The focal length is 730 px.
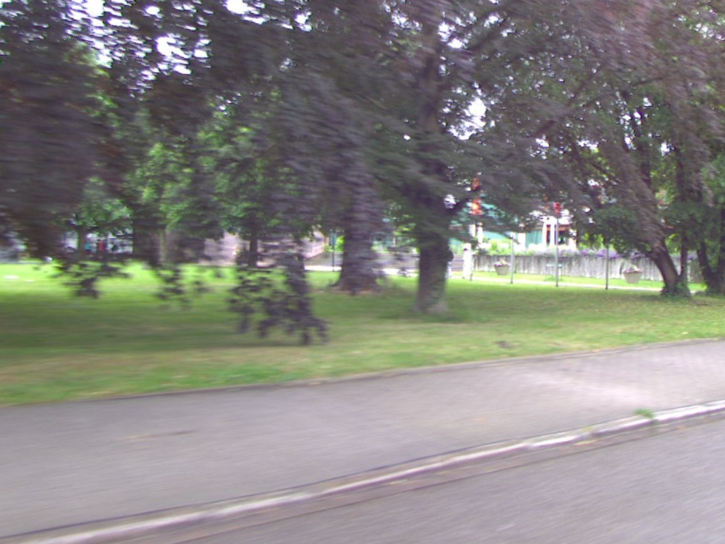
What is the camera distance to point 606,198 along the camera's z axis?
23.5 meters

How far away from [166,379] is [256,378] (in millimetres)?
925

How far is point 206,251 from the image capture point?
8867 millimetres

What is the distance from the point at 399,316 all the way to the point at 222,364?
5963 mm

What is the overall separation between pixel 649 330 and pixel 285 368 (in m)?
7.53

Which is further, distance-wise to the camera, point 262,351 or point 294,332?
point 294,332

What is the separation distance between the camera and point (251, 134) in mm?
9225

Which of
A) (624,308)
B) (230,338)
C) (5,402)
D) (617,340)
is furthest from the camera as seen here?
(624,308)

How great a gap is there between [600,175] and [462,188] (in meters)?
13.8

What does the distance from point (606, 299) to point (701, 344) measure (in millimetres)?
9786

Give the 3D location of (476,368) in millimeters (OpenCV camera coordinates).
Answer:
(1487, 1203, 9299)

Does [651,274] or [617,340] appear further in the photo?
[651,274]

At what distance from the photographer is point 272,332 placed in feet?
38.2

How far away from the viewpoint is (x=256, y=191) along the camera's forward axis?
926 cm

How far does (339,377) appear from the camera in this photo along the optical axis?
845 cm

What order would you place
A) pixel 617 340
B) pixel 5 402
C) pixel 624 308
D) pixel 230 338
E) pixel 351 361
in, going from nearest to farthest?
1. pixel 5 402
2. pixel 351 361
3. pixel 230 338
4. pixel 617 340
5. pixel 624 308

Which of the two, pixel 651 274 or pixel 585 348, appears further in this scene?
pixel 651 274

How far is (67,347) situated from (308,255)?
10.0ft

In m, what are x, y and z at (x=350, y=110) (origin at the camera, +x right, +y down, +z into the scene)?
(-0.16, -2.46, 11.57)

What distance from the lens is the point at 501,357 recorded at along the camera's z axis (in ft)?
32.6

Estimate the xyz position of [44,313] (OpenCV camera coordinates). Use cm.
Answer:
(-555, 70, 1350)

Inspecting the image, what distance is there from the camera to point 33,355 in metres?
8.62

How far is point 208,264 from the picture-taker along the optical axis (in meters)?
9.16
